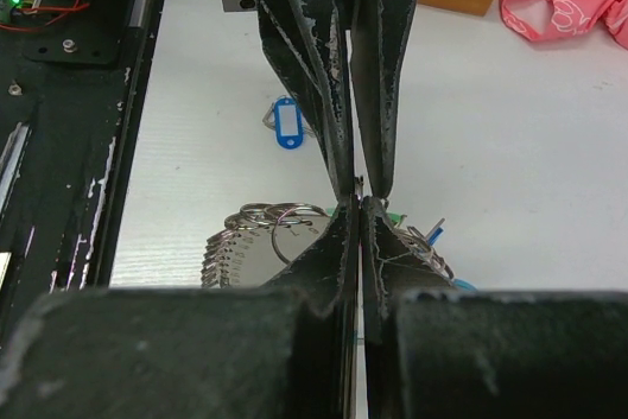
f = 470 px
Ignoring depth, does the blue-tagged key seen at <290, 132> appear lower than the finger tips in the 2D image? no
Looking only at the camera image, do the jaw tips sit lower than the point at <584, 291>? no
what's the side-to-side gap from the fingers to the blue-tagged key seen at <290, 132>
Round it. left 6cm
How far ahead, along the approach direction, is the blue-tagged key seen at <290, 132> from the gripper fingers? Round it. about 17cm
